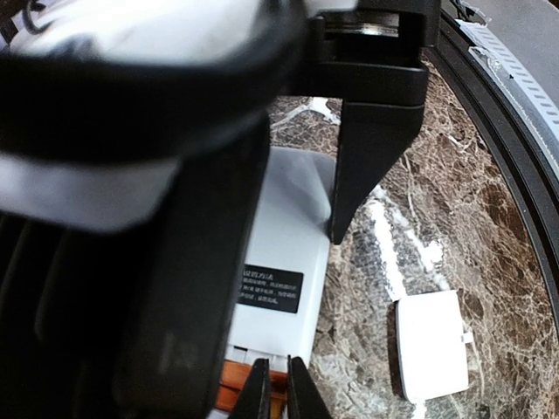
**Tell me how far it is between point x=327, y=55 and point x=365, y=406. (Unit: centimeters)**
Straight-line distance, point x=327, y=55 to point x=365, y=406: 12.9 cm.

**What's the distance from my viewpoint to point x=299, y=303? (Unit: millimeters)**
The z-distance from the camera to point x=299, y=303 is 113 mm.

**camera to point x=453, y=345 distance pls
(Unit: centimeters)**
The camera sees point x=453, y=345 at a depth of 11.1 cm.

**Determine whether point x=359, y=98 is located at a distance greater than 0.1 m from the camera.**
Nope.

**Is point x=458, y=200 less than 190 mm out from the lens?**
Yep.

